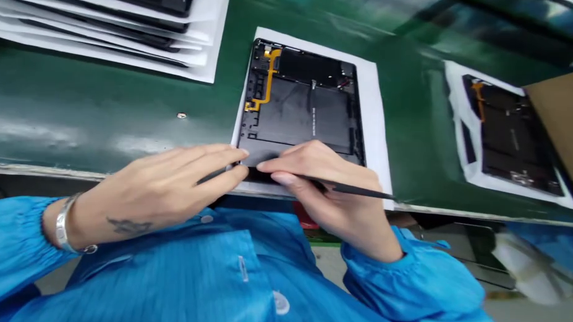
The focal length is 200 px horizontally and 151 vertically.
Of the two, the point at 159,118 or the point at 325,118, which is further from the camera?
the point at 325,118

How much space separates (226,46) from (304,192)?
241 millimetres

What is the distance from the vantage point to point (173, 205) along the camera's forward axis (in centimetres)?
11.1

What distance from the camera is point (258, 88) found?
0.222m

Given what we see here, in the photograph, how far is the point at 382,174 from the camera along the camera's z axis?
0.932ft

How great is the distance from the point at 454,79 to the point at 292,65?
0.318 metres

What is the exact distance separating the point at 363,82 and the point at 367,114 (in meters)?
0.066

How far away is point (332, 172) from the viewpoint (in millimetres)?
156

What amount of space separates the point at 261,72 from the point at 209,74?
6.9 cm

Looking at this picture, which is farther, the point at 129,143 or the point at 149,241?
the point at 149,241

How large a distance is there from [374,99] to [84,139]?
35.1 centimetres

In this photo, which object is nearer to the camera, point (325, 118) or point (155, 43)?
point (155, 43)

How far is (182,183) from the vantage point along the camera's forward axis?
0.387 feet

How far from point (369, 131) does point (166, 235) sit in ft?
0.926

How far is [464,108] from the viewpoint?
402 mm

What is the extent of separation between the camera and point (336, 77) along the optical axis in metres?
0.288

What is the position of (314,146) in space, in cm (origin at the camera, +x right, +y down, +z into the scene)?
(2.1, -1.7, 17.7)

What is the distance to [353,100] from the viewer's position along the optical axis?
0.293 meters

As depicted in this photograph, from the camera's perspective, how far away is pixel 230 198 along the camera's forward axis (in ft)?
1.156

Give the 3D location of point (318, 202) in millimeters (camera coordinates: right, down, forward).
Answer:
(21, 41, 170)

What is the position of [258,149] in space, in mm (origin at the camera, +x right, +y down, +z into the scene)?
(-28, -15, 205)
